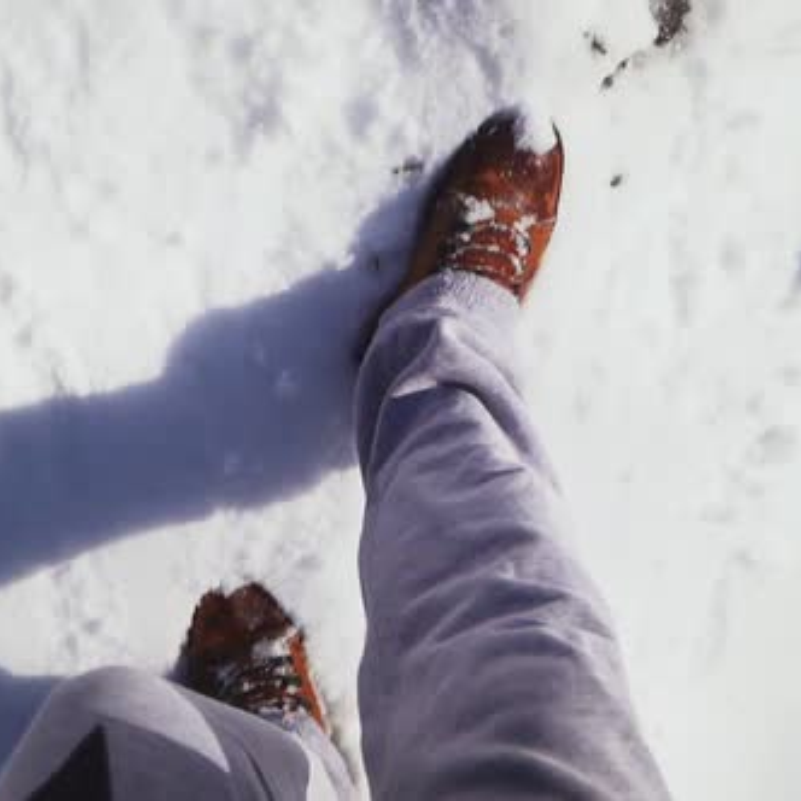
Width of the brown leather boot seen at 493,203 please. approx. 4.5 inches
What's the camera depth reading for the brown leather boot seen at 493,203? approx. 35.6 inches
